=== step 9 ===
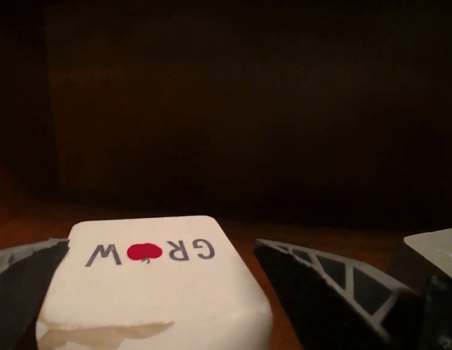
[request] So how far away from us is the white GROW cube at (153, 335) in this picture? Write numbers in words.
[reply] Three inches.
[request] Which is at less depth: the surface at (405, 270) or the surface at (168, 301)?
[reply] The surface at (168, 301).
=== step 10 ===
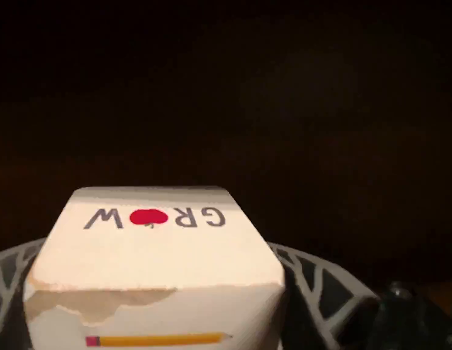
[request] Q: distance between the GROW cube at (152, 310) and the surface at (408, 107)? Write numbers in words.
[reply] Thirteen inches.
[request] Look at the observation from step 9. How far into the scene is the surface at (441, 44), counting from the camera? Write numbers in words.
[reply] Twelve inches.
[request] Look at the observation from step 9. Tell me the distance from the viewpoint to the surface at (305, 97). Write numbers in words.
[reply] Thirteen inches.
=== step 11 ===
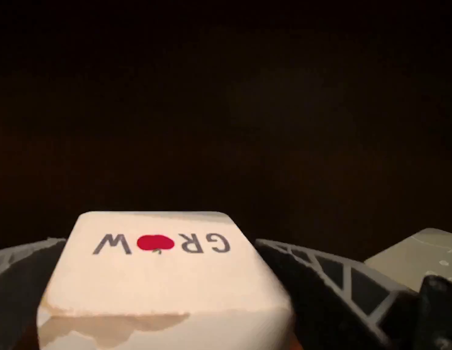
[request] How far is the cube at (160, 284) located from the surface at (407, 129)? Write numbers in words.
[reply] Thirteen inches.
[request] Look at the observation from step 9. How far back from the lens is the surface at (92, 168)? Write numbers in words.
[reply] Fourteen inches.
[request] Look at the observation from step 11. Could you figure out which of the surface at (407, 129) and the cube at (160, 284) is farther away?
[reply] The surface at (407, 129).
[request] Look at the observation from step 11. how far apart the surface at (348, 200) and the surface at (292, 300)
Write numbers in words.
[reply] Eleven inches.
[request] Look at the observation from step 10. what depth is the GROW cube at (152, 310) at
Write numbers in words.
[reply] Three inches.
